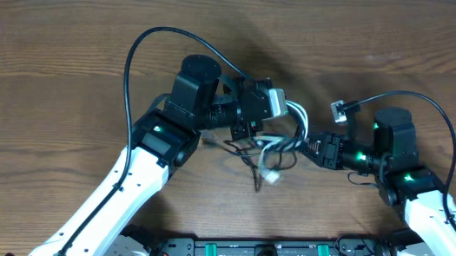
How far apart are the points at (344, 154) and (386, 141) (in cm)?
8.6
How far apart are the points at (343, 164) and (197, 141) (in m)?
0.300
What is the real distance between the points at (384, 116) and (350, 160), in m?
0.105
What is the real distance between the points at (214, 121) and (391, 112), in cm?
30.0
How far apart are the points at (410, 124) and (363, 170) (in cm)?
12.9
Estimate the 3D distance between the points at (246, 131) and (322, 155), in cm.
18.3
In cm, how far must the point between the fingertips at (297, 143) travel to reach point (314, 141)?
3.5
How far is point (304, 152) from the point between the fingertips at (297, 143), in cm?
3.9
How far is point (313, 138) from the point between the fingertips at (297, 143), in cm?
5.4
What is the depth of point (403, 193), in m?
0.592
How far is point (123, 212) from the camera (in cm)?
47.3
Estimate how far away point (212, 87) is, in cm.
54.9
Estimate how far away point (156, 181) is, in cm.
51.3
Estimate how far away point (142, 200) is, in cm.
51.0
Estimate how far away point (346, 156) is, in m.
0.715
